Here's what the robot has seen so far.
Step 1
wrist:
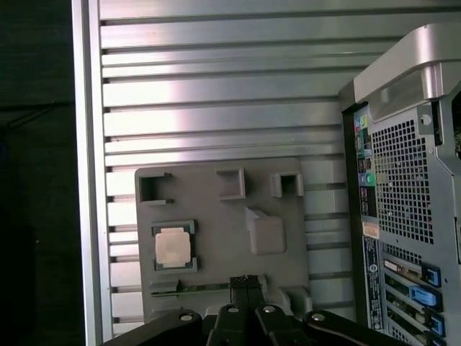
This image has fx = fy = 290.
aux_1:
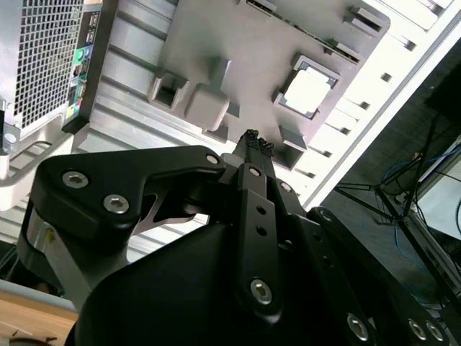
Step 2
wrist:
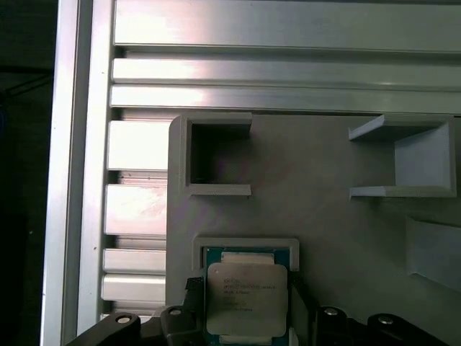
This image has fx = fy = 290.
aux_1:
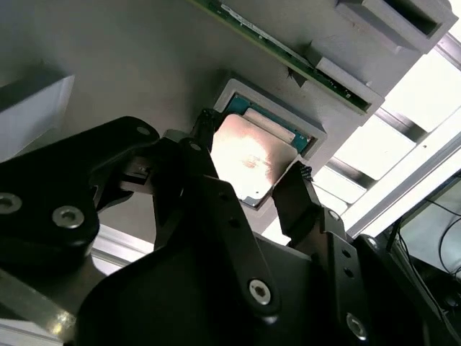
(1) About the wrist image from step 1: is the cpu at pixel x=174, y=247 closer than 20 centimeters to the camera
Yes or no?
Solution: No
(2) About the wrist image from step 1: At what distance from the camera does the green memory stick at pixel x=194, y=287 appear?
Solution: The depth of the green memory stick at pixel x=194, y=287 is 36.2 centimeters.
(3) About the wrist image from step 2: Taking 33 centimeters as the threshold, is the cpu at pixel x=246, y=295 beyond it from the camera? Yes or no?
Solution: No
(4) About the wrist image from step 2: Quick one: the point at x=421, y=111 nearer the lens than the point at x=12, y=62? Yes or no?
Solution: Yes
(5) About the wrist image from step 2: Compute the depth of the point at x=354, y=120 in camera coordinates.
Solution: In camera coordinates, the point at x=354, y=120 has a depth of 17.1 centimeters.
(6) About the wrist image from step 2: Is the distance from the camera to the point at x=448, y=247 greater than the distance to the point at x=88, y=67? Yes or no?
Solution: No
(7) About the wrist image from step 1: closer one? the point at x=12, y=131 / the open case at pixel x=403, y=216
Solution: Looking at the point at x=12, y=131 and the open case at pixel x=403, y=216, what sits nearer the lens is the open case at pixel x=403, y=216.
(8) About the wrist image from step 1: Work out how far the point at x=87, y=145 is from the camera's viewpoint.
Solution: Looking through the camera, the point at x=87, y=145 is about 38.0 centimeters away.
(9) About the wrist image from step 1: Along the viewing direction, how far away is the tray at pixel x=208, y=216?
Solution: The distance from the camera to the tray at pixel x=208, y=216 is 37.3 centimeters.
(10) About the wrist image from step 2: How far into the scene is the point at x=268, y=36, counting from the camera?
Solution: Seen from the camera, the point at x=268, y=36 lies at a depth of 18.0 centimeters.
